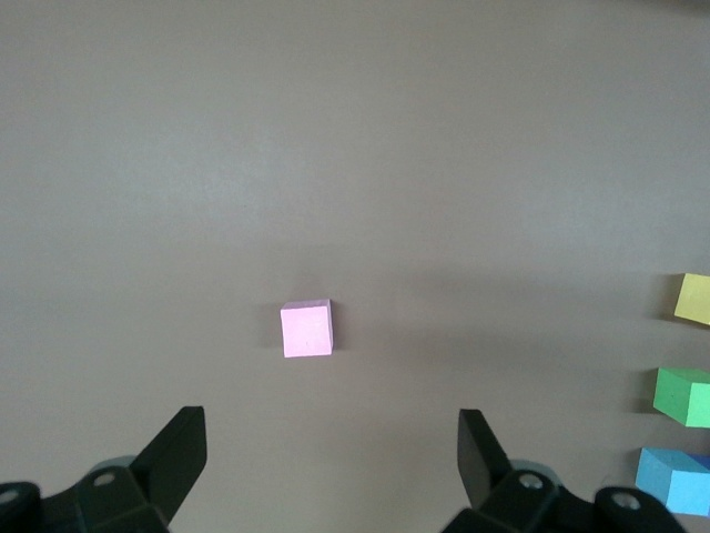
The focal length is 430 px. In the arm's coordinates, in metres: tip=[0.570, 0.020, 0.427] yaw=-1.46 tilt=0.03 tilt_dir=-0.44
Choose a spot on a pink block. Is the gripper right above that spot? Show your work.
Pink block: at (306, 324)
Spot straight below the gripper: (347, 295)
Error right in the picture: about -0.050 m
Error up in the picture: about -0.029 m
Picture right, in the arm's axes = (cos(yaw), sin(yaw)) = (cos(-1.46), sin(-1.46)) = (0.111, -0.994)
Picture up, in the arm's axes = (-sin(yaw), cos(yaw)) = (0.994, 0.111)
Move = error right * picture right + error up * picture up = -0.050 * (0.111, -0.994) + (-0.029) * (0.994, 0.111) = (-0.034, 0.046) m
Target = tip + move = (0.570, 0.020) + (-0.034, 0.046) = (0.536, 0.066) m
Distance to move = sqrt((-0.034)^2 + 0.046^2) = 0.057 m
Lined up (within 0.02 m)? 0.057 >= 0.02, so no
